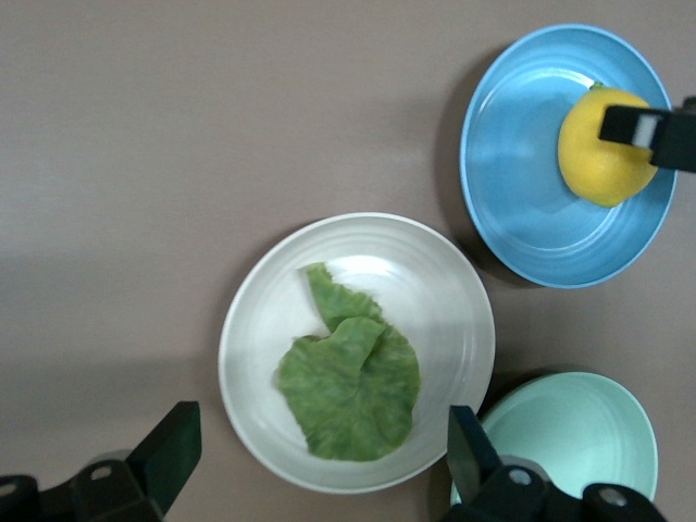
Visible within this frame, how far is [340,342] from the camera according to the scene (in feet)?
0.930

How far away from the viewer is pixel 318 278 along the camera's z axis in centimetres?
28.8

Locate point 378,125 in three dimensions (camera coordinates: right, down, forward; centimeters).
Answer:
(2.0, -10.1, 30.5)

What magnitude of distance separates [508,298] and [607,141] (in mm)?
134

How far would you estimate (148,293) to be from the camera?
0.275 metres

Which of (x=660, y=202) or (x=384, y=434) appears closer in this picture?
(x=384, y=434)

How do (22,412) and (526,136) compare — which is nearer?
(22,412)

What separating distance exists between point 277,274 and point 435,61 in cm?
19.5

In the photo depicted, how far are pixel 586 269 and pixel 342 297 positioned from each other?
205 mm

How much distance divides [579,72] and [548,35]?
0.048 m

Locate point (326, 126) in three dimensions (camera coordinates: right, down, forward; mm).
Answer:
(-17, -98, 295)

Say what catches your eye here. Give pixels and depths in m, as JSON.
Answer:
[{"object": "lettuce", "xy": [348, 382], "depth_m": 0.297}, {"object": "blue plate", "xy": [522, 164], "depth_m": 0.331}, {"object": "lemon", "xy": [603, 146], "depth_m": 0.297}]

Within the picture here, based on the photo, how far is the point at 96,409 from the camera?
273 millimetres

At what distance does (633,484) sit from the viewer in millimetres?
373

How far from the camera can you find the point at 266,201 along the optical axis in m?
0.290

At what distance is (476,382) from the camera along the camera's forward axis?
1.039ft

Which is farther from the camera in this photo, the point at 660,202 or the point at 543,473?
the point at 660,202

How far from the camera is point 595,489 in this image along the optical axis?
0.327ft
